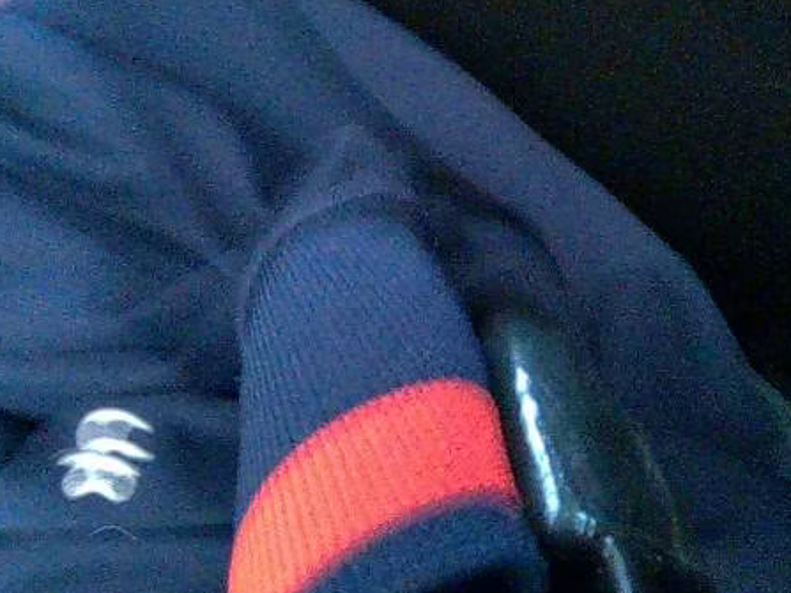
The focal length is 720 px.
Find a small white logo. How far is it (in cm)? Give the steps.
Position in the image: (110, 480)
Edge pixels: (86, 494), (130, 415)
Size in the image = sqrt((130 - 86)**2 + (494 - 415)**2) = 90 px
Physical size ~ 1.1 cm
Depth = focal length * physical size / size in the image = 720 * 1.1 / 90 = 8.8 cm
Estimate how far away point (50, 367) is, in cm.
9.8
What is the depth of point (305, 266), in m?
0.07
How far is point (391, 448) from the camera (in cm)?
5.6
